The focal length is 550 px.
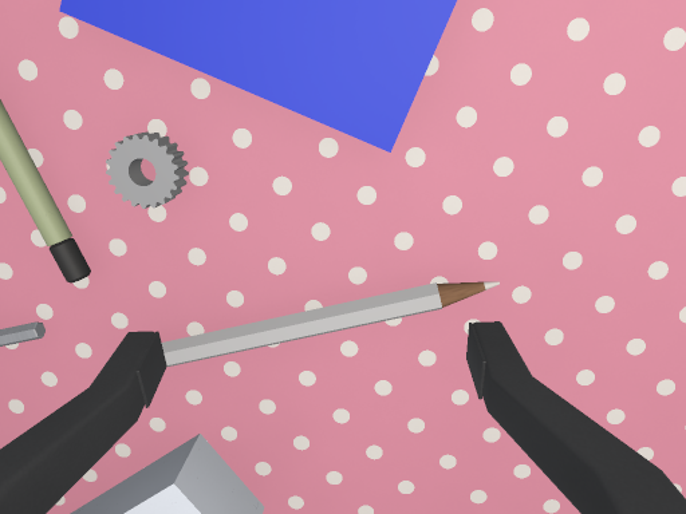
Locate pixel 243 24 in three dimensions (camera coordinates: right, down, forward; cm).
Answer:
(-2.8, -6.4, 15.3)

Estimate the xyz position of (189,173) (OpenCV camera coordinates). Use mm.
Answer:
(-49, -27, 175)

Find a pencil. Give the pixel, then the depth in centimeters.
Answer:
(320,321), 17.8 centimeters

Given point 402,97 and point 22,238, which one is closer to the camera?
point 402,97

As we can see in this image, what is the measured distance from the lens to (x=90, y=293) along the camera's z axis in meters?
0.190

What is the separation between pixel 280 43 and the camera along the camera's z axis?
0.154 metres

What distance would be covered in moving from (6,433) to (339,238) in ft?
0.492

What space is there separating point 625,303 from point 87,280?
0.179 meters

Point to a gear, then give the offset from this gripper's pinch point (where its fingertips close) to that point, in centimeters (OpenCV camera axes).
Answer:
[134, 177], offset (-5.5, -5.2, -0.1)

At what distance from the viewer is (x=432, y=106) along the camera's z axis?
0.538 ft

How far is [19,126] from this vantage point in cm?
17.4

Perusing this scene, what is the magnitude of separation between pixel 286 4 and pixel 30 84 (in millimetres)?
85

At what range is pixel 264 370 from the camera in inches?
7.64

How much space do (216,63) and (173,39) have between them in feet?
0.044

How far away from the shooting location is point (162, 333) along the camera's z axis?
0.632ft

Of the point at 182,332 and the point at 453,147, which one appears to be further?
the point at 182,332

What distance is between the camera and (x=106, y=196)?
0.587 feet

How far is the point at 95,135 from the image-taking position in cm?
17.3
